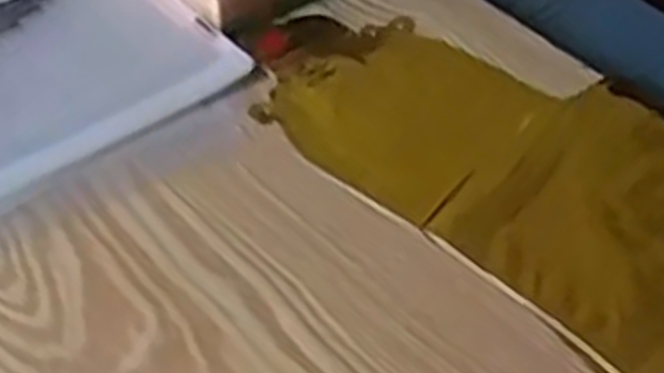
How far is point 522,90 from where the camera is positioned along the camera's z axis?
600 mm

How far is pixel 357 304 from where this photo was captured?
504 millimetres

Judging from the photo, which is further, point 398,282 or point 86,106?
point 86,106

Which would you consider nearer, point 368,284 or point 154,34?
point 368,284

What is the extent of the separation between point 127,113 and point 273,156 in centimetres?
8.8

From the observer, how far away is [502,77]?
61.0cm

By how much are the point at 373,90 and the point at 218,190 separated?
0.106 m

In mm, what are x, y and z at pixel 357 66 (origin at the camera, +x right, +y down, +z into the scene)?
(15, -69, 608)

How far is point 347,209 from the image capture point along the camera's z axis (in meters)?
0.545

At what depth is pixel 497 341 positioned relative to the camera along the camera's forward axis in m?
0.486

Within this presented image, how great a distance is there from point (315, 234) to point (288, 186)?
36 millimetres

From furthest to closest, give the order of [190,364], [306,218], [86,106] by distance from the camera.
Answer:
1. [86,106]
2. [306,218]
3. [190,364]

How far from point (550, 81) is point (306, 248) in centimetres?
18.4

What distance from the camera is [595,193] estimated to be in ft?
1.746

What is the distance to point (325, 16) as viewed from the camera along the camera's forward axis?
0.658m

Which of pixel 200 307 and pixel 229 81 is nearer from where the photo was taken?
pixel 200 307

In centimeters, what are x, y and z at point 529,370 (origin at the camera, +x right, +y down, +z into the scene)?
(8.9, 8.4, 47.4)

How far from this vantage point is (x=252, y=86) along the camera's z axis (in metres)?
0.605

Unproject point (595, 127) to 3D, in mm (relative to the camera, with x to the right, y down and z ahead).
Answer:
(142, -32, 558)

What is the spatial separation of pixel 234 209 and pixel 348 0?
18.5 cm

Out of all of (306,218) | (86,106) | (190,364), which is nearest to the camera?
(190,364)

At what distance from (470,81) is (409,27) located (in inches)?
2.47

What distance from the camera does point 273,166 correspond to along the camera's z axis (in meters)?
0.567
